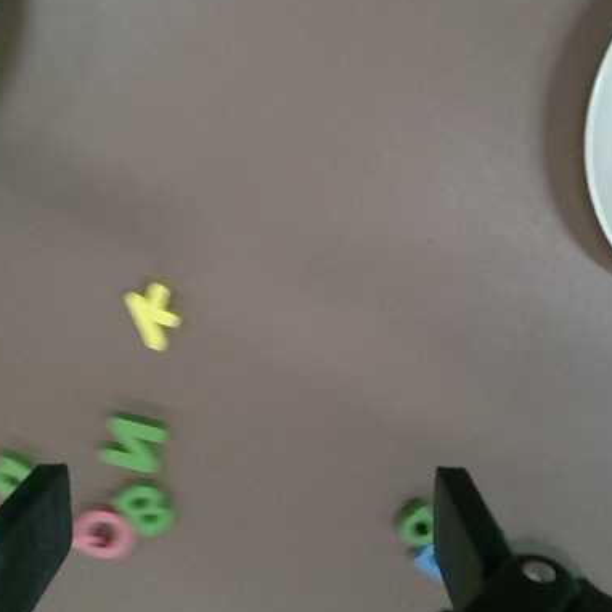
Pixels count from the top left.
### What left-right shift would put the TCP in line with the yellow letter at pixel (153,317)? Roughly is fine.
6 cm left

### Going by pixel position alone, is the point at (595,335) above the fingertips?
yes

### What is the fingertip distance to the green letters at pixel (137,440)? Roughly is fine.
around 21 cm

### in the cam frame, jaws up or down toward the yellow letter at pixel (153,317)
up

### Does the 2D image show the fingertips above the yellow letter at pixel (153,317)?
no

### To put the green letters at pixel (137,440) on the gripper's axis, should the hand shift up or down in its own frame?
down

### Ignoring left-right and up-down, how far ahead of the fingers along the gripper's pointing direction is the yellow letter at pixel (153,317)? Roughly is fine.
around 17 cm

